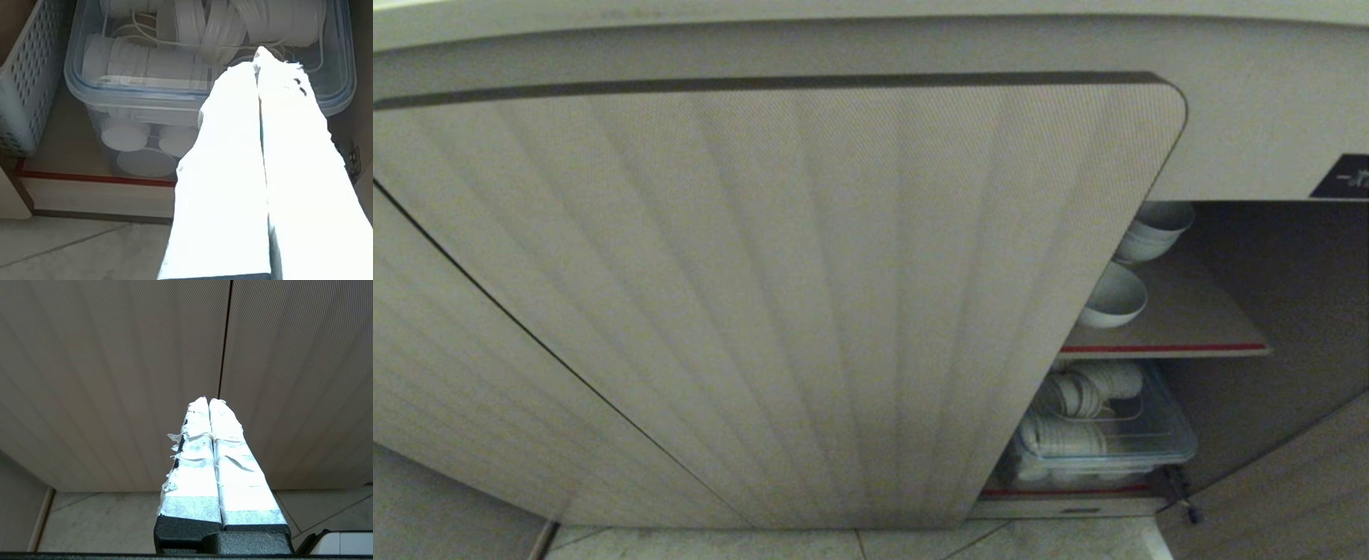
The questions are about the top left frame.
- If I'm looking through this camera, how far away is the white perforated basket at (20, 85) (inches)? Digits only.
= 24.3
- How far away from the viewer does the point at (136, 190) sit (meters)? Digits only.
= 0.684
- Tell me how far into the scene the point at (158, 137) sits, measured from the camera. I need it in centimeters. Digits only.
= 63.2
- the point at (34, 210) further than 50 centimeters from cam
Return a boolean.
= true
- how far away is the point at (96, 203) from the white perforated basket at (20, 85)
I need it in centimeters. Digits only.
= 19.3
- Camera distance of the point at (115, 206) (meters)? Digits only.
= 0.713
